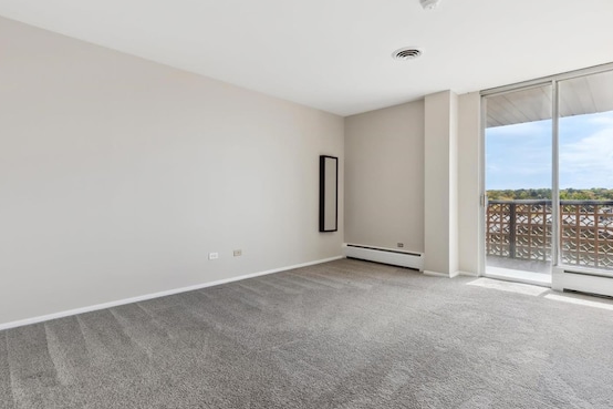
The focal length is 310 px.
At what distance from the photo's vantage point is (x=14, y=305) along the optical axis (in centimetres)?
260

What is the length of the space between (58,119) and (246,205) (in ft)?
7.50

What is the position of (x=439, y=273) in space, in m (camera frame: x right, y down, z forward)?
(1.92, 0.99, 4.61)

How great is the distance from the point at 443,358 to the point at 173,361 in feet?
6.16

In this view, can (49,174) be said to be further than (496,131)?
No

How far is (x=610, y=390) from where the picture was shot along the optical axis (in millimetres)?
1910

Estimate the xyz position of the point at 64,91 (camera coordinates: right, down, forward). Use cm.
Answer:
(-228, -106, 284)

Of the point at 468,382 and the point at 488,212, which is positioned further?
the point at 488,212

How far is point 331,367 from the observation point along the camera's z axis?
6.85ft

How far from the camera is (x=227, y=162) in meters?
4.13

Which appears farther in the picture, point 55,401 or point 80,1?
point 80,1

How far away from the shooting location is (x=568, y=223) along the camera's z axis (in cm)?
402

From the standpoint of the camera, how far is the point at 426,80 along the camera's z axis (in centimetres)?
409

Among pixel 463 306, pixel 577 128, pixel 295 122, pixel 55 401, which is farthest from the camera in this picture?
pixel 295 122

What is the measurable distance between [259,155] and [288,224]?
118 centimetres

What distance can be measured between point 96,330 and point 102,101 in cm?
218

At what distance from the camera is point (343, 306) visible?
328 centimetres

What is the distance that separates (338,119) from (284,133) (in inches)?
55.1

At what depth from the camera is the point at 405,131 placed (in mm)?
5109

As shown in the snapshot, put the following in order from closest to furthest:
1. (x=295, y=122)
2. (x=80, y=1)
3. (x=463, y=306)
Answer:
(x=80, y=1), (x=463, y=306), (x=295, y=122)

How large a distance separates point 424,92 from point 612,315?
3271 mm

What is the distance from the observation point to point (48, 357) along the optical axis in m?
2.12

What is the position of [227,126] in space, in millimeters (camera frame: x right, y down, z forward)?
(-1066, -1035, 4130)
